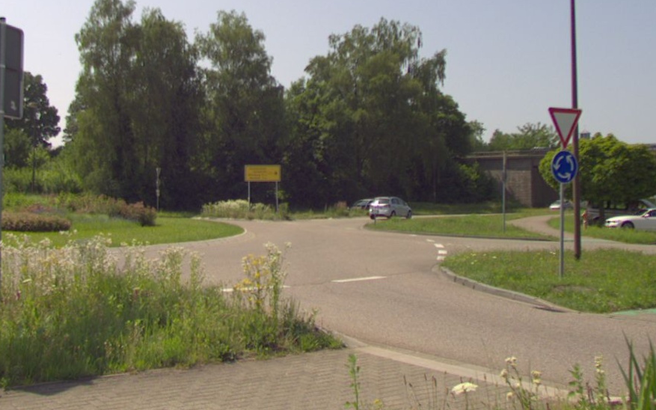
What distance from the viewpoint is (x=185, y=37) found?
2489 inches

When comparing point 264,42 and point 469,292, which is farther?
point 264,42

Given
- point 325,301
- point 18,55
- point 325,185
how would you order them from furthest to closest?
point 325,185, point 325,301, point 18,55

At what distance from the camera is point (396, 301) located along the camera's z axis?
11.9m

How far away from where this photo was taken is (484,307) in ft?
38.2

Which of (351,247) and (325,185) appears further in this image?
(325,185)

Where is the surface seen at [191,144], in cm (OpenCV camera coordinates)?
(-1186, -512, 6330)

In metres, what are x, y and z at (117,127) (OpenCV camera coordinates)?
(-17.92, -6.41, 61.82)

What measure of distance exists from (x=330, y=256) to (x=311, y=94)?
195ft

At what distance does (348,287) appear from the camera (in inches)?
535

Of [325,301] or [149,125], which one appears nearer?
[325,301]

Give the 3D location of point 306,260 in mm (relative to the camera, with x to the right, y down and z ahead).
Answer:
(-590, 1357, 18945)

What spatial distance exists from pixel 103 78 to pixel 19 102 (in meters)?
53.9

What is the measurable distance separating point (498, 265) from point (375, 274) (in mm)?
2500

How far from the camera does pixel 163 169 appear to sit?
6444 centimetres

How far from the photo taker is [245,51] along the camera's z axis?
222 ft

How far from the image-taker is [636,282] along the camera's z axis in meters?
14.0

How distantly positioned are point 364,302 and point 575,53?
33.9 feet

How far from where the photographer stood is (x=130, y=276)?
9.69 meters

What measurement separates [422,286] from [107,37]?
166ft

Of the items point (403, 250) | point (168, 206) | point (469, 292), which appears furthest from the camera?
point (168, 206)

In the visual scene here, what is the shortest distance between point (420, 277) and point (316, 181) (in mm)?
57947

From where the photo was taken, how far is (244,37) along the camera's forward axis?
66.2m
